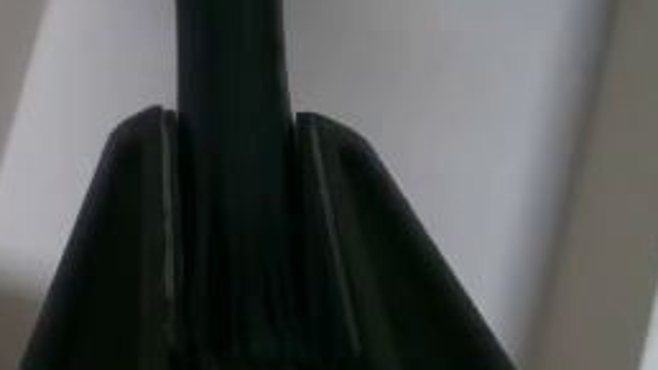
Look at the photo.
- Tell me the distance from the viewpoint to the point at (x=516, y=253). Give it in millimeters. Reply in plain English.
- Looking through the camera, the point at (x=516, y=253) is about 528 millimeters away.
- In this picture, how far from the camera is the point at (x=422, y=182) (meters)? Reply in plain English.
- The camera sees the point at (x=422, y=182) at a depth of 0.527 meters.
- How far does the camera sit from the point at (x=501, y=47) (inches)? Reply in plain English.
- The estimated depth of the point at (x=501, y=47) from the camera is 20.9 inches.
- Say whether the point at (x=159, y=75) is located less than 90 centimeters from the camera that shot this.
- yes
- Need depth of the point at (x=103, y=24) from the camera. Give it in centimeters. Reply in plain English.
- The estimated depth of the point at (x=103, y=24) from the camera is 50.1 centimeters.
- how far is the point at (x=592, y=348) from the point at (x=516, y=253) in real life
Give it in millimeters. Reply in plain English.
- The distance separating the point at (x=516, y=253) and the point at (x=592, y=348) is roughly 90 millimeters.
